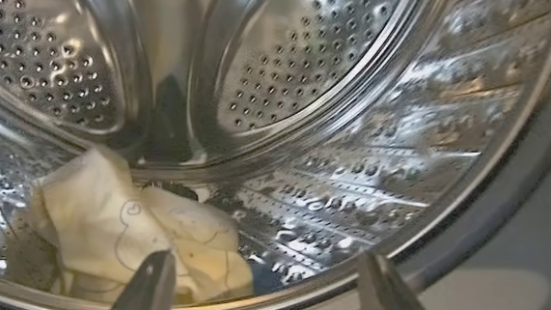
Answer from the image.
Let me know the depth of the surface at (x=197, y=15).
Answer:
16.6 in
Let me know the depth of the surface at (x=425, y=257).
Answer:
8.9 in
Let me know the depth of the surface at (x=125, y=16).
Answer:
16.1 in
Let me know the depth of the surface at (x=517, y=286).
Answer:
7.1 in
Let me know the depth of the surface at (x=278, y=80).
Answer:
18.3 in
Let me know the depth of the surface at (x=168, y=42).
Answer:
17.0 in
